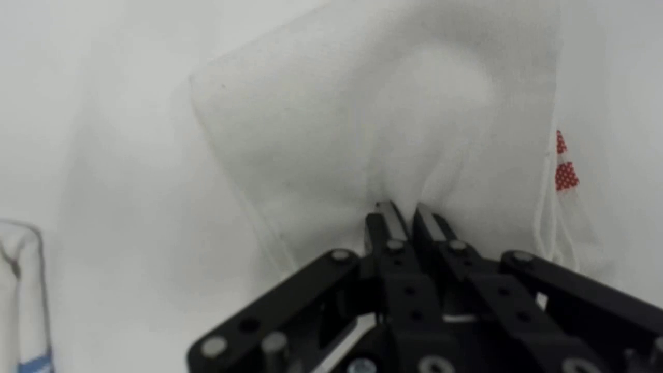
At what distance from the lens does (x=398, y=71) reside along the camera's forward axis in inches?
6.18

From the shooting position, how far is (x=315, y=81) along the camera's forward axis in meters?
0.159

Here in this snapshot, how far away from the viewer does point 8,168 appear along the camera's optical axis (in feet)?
0.755

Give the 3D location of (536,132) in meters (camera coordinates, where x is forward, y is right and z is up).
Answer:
(0.148, 0.079, 0.022)

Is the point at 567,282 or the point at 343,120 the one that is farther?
the point at 343,120

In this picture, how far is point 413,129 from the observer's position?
15.6 centimetres

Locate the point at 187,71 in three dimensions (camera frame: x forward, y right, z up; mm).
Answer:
(202, -78, 62)

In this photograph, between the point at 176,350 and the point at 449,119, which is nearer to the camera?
the point at 449,119

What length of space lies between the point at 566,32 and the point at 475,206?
9.0cm

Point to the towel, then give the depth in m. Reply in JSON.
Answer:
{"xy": [311, 140], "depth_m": 0.164}

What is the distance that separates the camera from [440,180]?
0.158m

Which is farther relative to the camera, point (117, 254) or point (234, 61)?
point (117, 254)

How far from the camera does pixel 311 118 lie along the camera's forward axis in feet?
0.531

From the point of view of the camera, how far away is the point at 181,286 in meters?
0.220

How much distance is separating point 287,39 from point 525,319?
13.4cm

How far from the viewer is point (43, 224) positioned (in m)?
0.231

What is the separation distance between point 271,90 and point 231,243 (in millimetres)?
91

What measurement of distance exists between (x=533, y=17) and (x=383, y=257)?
0.104 meters
